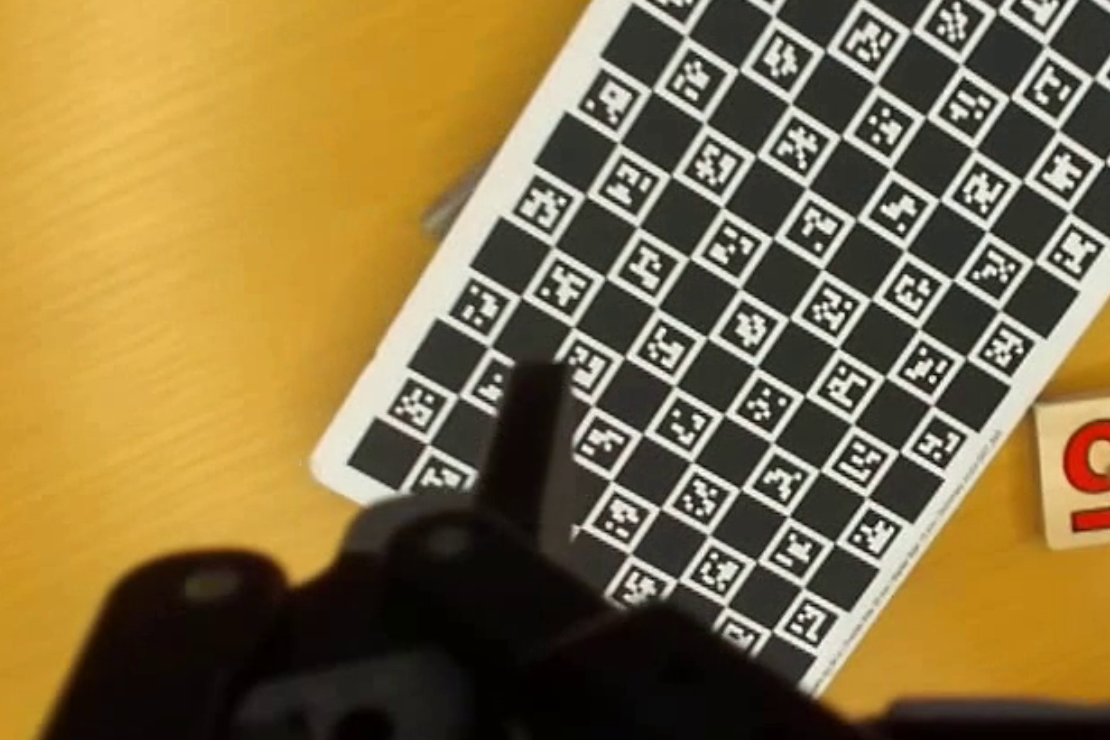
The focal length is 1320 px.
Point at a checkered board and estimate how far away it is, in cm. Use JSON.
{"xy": [905, 78], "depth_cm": 42.5}
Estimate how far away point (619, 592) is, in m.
0.463
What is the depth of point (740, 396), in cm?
44.8
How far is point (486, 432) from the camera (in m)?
0.445
